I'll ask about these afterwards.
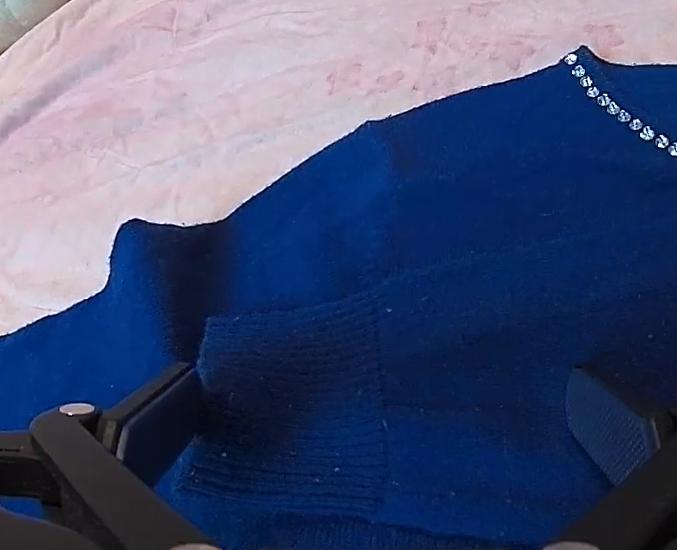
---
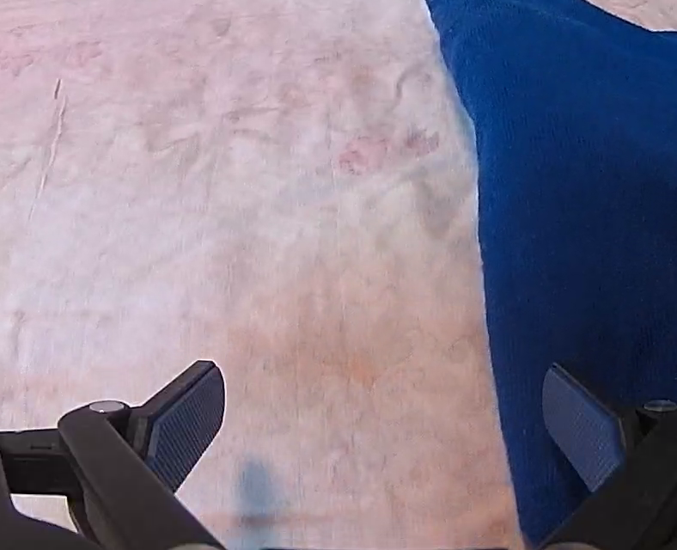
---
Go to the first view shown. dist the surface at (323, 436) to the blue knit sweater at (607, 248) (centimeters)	10.1
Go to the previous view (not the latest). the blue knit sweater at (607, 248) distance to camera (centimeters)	18.3
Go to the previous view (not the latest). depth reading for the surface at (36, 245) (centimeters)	29.3
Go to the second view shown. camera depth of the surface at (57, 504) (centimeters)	16.0
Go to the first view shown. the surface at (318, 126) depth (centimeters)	27.9
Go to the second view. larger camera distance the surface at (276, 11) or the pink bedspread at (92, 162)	surface at (276, 11)
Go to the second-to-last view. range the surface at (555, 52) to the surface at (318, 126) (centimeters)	11.1
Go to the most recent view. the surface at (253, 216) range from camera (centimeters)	24.8
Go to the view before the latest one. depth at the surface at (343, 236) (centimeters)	21.9
